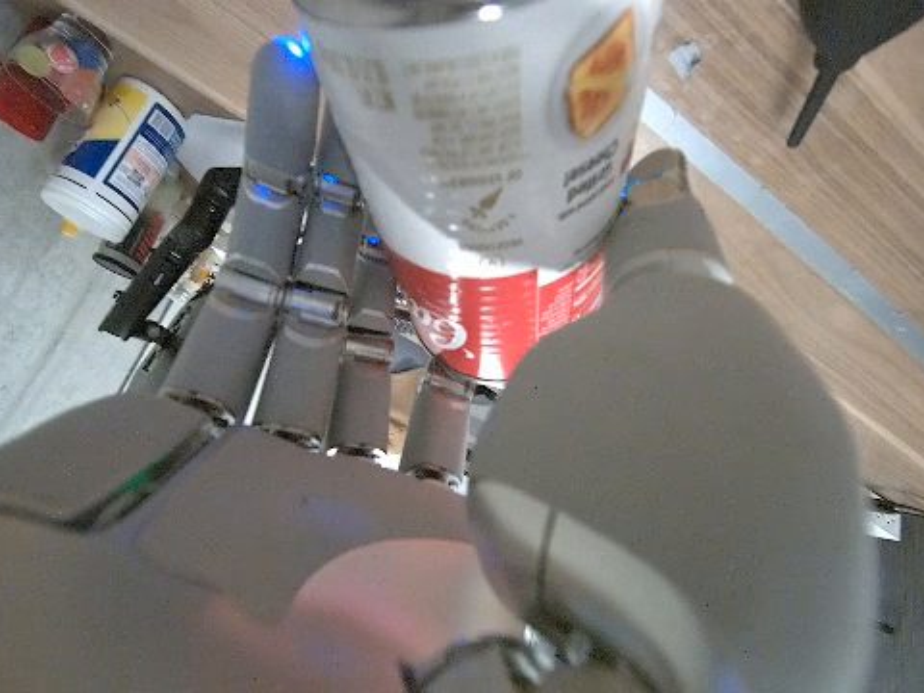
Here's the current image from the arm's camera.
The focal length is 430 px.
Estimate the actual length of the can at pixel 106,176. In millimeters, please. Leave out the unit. 221
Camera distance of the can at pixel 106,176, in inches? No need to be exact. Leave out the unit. 24
